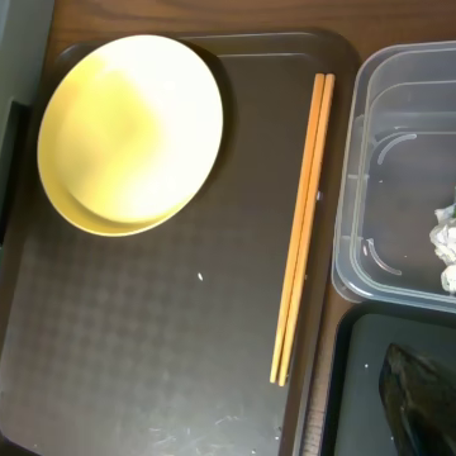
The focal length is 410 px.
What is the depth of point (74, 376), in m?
0.365
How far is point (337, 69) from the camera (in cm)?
31.7
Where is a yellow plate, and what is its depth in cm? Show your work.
Location: (129, 137)
Edges: (130, 37), (130, 233)
Size in pixels = 233 − 37 = 196 px
Actual size ≈ 18.1 cm
Distance from the camera = focal length × actual size / size in pixels = 410 × 18.1 / 196 = 37.9 cm
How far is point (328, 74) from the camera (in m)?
0.320
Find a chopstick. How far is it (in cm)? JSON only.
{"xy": [321, 126], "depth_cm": 31.4}
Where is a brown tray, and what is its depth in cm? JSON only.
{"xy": [127, 352], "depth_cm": 35.0}
